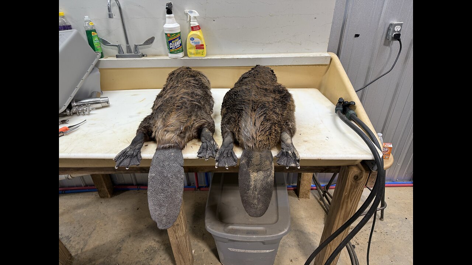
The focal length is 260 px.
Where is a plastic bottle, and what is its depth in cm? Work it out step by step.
Position in the image: (195, 36)
Edges: (191, 10), (197, 57)
Apparent span = √((197 − 191)² + (57 − 10)²) = 47 px
Physical span ≈ 26.4 cm
Distance from the camera = focal length × physical span ÷ apparent span = 260 × 26.4 ÷ 47 = 146.0 cm
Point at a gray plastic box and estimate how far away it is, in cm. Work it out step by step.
Position in the image: (244, 226)
Edges: (211, 181), (276, 255)
Apparent span = √((276 − 211)² + (255 − 181)²) = 98 px
Physical span ≈ 49.4 cm
Distance from the camera = focal length × physical span ÷ apparent span = 260 × 49.4 ÷ 98 = 131.1 cm
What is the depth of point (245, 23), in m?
1.439
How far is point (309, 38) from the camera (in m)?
1.461
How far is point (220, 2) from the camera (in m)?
1.389
